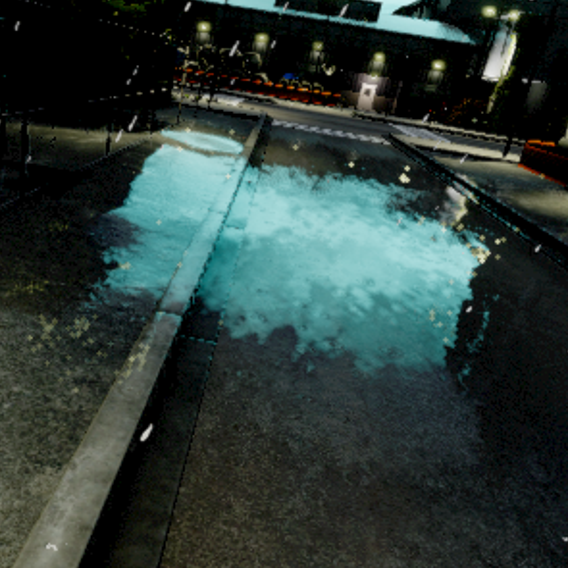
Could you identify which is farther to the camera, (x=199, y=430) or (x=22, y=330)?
(x=22, y=330)

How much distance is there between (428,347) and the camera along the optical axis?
793cm

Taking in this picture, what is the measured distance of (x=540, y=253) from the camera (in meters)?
14.7

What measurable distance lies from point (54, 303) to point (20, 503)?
3.24 metres

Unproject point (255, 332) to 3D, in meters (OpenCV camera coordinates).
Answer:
(-0.37, 0.57, 7.24)

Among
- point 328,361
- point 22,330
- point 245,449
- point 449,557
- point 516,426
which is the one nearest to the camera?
point 449,557

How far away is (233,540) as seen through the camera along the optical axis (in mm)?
3976

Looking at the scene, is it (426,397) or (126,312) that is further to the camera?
(126,312)

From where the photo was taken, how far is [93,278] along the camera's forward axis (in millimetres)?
8056

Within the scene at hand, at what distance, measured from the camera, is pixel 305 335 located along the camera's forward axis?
7447 millimetres

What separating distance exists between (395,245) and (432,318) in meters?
3.95

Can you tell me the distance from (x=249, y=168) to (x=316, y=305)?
33.7ft

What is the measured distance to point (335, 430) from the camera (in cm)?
557

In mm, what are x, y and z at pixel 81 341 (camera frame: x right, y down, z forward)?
(-2191, 626, 6369)

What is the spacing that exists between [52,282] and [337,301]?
12.8 ft

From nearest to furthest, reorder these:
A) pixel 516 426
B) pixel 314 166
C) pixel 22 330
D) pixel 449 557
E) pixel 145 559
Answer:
pixel 145 559, pixel 449 557, pixel 22 330, pixel 516 426, pixel 314 166

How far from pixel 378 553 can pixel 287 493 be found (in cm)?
74

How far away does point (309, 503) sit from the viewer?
4.52 meters

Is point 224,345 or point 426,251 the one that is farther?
point 426,251

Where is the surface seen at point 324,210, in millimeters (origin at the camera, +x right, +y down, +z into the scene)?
(844, -1672, 14666)

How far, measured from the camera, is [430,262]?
39.2ft

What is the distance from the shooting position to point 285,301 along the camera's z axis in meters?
8.43

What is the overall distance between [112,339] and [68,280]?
1.50 metres
